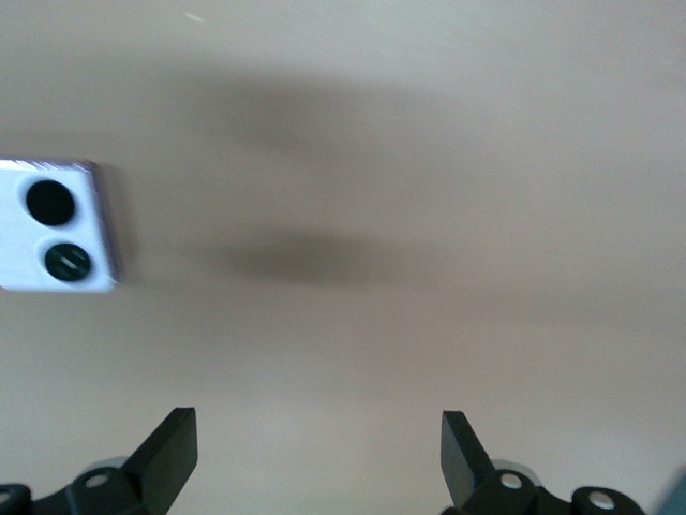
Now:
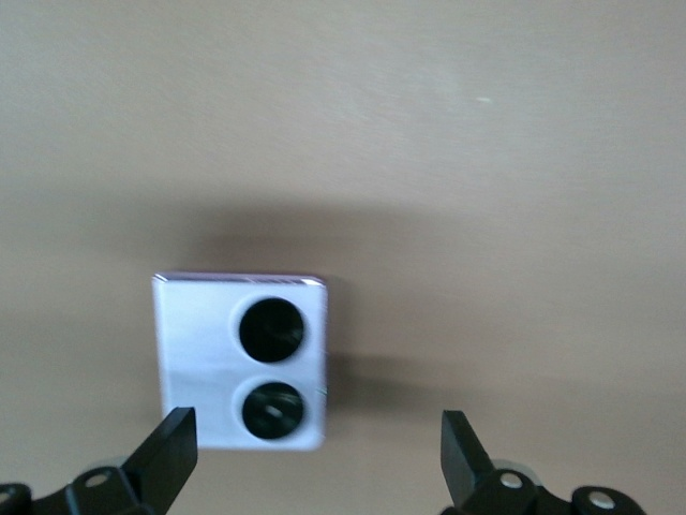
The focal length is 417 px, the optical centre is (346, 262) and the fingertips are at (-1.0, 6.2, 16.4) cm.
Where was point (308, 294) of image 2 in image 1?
[74, 177]
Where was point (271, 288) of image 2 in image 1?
[43, 171]
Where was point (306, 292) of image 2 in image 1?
[72, 176]
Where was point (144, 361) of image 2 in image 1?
out of view
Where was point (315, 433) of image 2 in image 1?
[106, 280]
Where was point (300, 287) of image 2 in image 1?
[67, 171]
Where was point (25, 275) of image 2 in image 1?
out of view
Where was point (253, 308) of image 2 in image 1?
[31, 187]
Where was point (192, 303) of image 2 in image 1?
out of view
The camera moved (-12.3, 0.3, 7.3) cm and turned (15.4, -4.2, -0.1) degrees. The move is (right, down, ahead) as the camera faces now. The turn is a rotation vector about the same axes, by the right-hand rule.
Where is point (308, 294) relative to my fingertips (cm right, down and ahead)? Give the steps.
In image 1: (74, 177)
Lens distortion: small
Corrected for the turn = (74, 177) rotated by (-15.4, 4.2, 0.1) degrees = (120, 291)
Shift in x = 120 - 308 = -188 px
Pixels from centre = 120 - 346 = -226 px
Depth = (focal length * move right - pixels from centre * move ahead) / shift = (417 * (-12.3) - (-226) * 7.3) / (-188) = (-5129.1 - (-1649.8)) / (-188) = -3479.3 / (-188) = 18.5 cm
Right of the camera = (x - centre x) * depth / focal length = (308 - 346) * 18.5 / 417 = -1.7 cm
Down from the camera = (y - centre y) * depth / focal length = (294 - 262) * 18.5 / 417 = 1.4 cm
From the fingertips = (right, down, depth) - fingertips = (-1.7, 1.4, 18.5) - (-1.0, 6.2, 16.4) = (-0.7, -4.8, 2.1) cm
If I closed now, would that point be between the fingertips? no
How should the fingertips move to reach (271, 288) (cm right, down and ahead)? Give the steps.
In image 1: (43, 171)
Lens distortion: small
Corrected for the turn = (43, 171) rotated by (-15.4, 4.2, 0.1) degrees = (93, 286)
Shift in x = 93 - 271 = -178 px
Pixels from centre = 93 - 346 = -253 px
Depth = (focal length * move right - pixels from centre * move ahead) / shift = (417 * (-12.3) - (-253) * 7.3) / (-178) = (-5129.1 - (-1846.9)) / (-178) = -3282.2 / (-178) = 18.4 cm
Right of the camera = (x - centre x) * depth / focal length = (271 - 346) * 18.4 / 417 = -3.3 cm
Down from the camera = (y - centre y) * depth / focal length = (288 - 262) * 18.4 / 417 = 1.1 cm
From the fingertips = (right, down, depth) - fingertips = (-3.3, 1.1, 18.4) - (-1.0, 6.2, 16.4) = (-2.3, -5.1, 2.0) cm
If I closed now, would that point be between the fingertips? no
